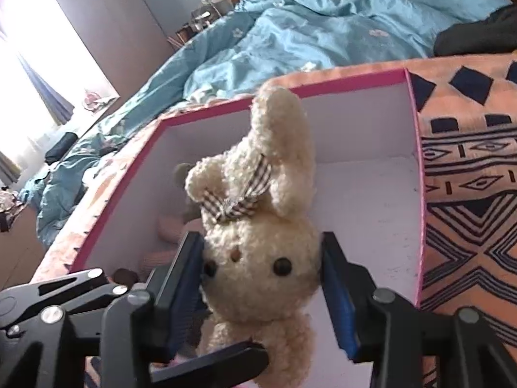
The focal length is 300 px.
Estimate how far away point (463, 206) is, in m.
0.220
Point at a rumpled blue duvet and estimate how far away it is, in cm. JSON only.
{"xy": [344, 22], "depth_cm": 88.1}
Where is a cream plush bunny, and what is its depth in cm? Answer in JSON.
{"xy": [259, 250], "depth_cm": 9.9}
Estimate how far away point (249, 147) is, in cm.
11.9
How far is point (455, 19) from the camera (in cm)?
64.7
